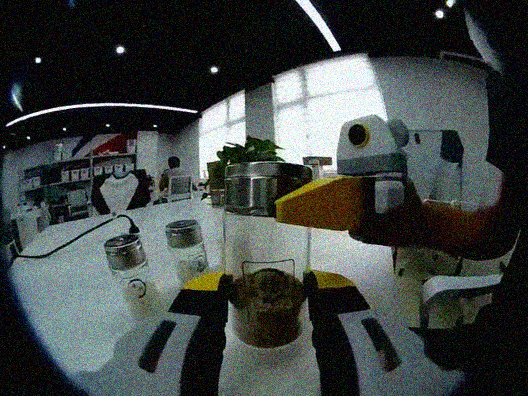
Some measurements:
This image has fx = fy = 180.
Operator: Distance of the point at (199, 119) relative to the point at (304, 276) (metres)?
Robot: 4.79
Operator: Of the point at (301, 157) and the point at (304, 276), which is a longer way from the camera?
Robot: point at (301, 157)
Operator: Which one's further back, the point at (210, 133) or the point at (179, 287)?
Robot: point at (210, 133)
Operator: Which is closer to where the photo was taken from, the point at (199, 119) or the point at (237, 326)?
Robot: point at (237, 326)
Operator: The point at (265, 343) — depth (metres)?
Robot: 0.08
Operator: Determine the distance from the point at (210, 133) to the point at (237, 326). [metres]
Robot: 4.20
